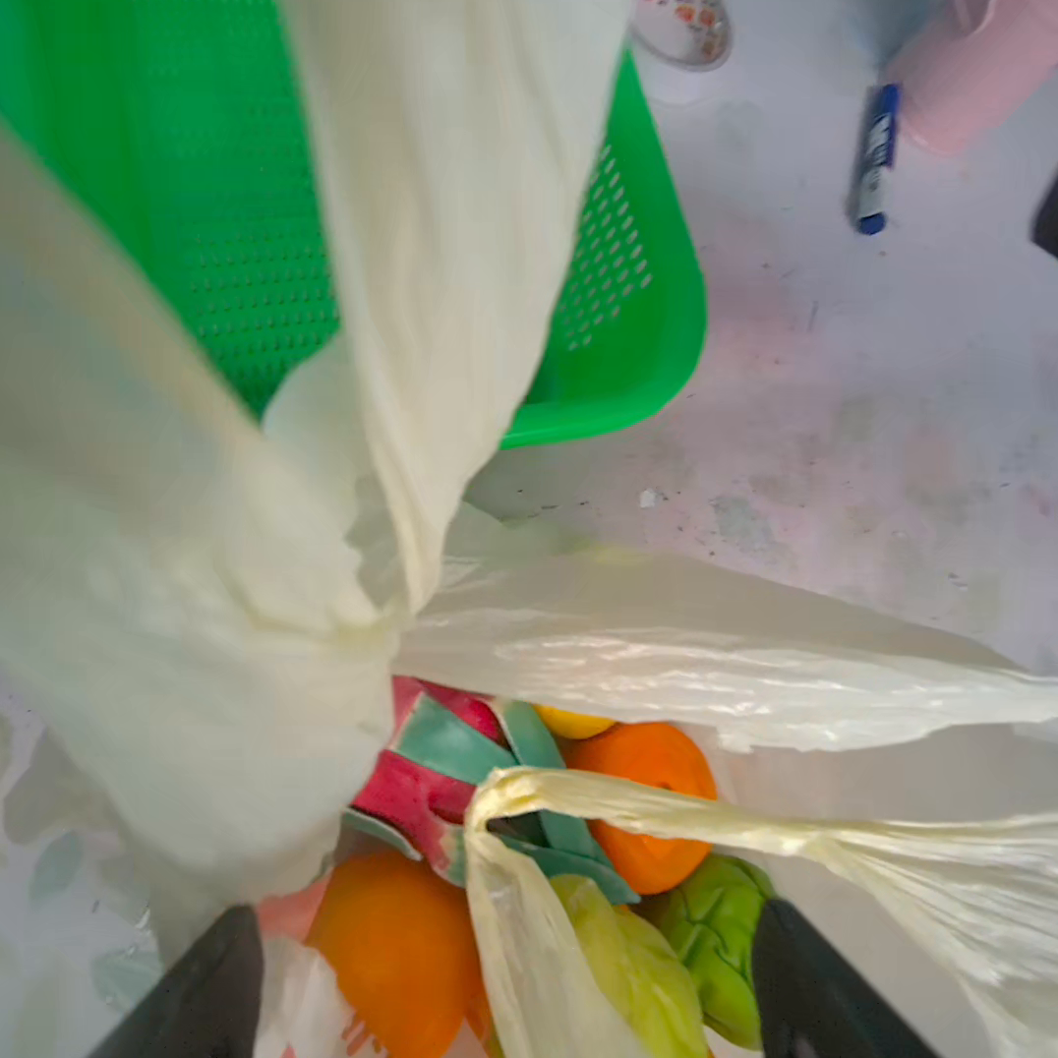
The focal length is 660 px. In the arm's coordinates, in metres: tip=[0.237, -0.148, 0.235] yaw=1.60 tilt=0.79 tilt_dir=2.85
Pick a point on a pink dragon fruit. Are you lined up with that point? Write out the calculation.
Pink dragon fruit: at (432, 776)
Spot straight below the gripper: (341, 808)
Error right in the picture: about 0.026 m
Error up in the picture: about 0.015 m
Picture right, in the arm's axes = (cos(yaw), sin(yaw)) = (cos(1.60), sin(1.60)) = (-0.029, 1.000)
Picture up, in the arm's axes = (-sin(yaw), cos(yaw)) = (-1.000, -0.029)
Move = error right * picture right + error up * picture up = 0.026 * (-0.029, 1.000) + 0.015 * (-1.000, -0.029) = (-0.016, 0.026) m
New position = tip + move = (0.237, -0.148) + (-0.016, 0.026) = (0.221, -0.122) m
Length of the move = sqrt((-0.016)^2 + 0.026^2) = 0.031 m
Lined up (within 0.02 m)? 0.031 >= 0.02, so no
